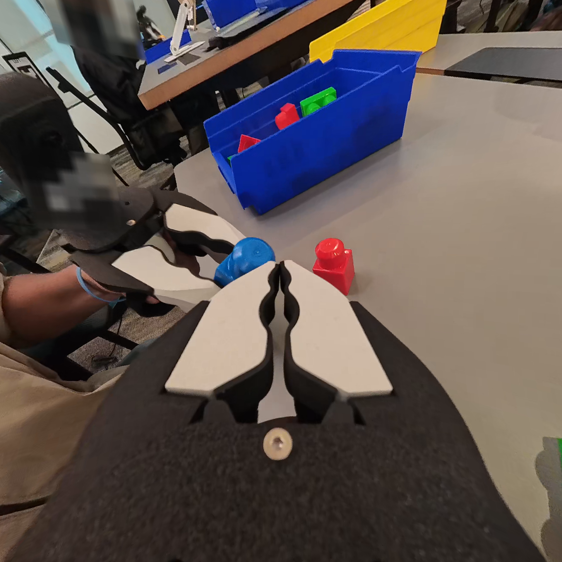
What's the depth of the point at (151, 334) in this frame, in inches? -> roughly 52.3 inches
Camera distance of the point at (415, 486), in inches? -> roughly 1.7 inches
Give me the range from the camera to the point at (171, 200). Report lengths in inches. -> roughly 8.0 inches
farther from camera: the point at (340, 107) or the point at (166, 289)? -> the point at (340, 107)
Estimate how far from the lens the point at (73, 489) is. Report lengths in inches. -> roughly 1.8 inches
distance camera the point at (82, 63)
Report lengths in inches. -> roughly 53.1 inches
